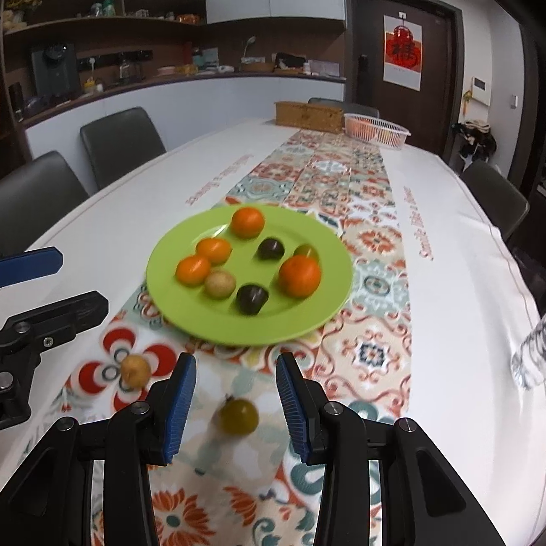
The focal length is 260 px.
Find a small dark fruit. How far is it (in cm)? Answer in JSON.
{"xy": [252, 296], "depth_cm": 22.4}
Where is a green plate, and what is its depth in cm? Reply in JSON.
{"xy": [216, 321], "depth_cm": 22.1}
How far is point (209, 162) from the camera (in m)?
0.55
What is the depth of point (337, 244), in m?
0.28
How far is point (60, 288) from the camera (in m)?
0.28
